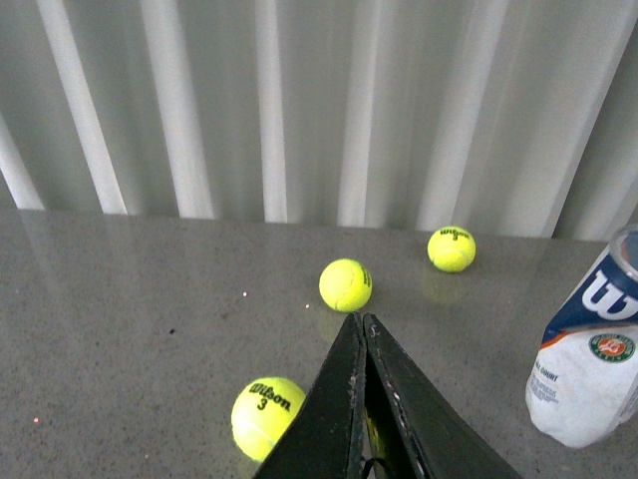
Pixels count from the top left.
3D distance between the spot at (x=369, y=222) and the spot at (x=591, y=434): 17.5 inches
camera distance the spot at (x=250, y=156) minus the spot at (x=591, y=434): 12.9 inches
farther one between the spot at (x=369, y=222) and the spot at (x=409, y=78): The spot at (x=369, y=222)
far object the spot at (x=411, y=125) vs the spot at (x=591, y=454): The spot at (x=411, y=125)
line length the spot at (x=411, y=125) to the spot at (x=409, y=78): 2.8 inches
measured depth of the spot at (x=622, y=73): 22.6 inches
direct distance the spot at (x=591, y=454)–the spot at (x=250, y=156): 23.2 inches
